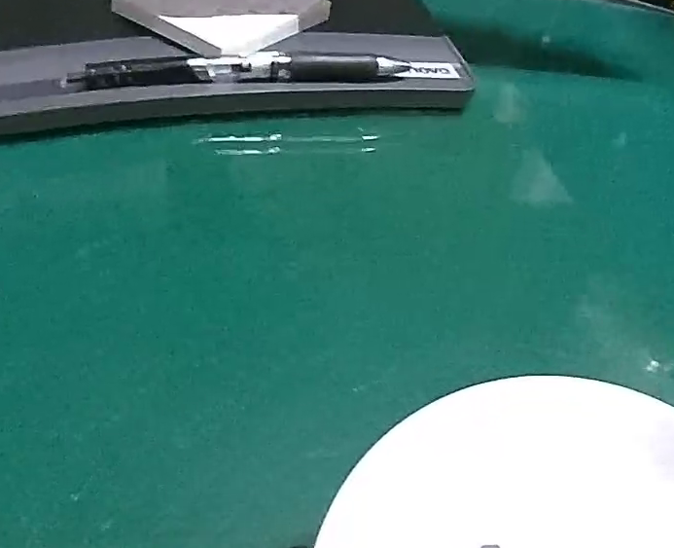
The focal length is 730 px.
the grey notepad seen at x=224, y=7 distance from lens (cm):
32
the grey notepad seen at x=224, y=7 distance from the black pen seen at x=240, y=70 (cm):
5
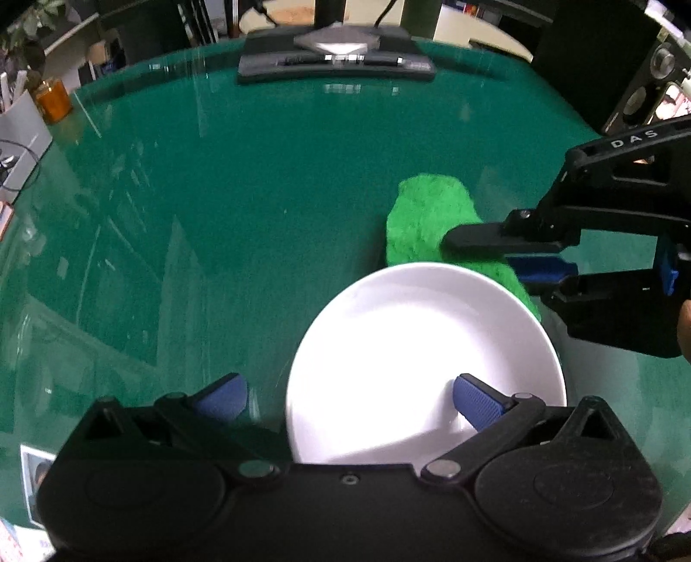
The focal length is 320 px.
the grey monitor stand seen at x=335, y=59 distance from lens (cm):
27
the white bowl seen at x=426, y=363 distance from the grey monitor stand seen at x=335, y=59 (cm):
32
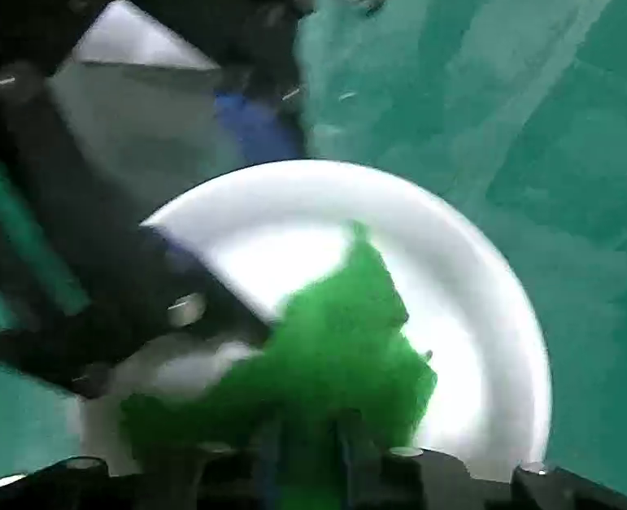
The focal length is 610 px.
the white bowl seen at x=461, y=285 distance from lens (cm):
16
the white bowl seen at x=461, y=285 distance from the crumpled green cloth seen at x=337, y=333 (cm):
4
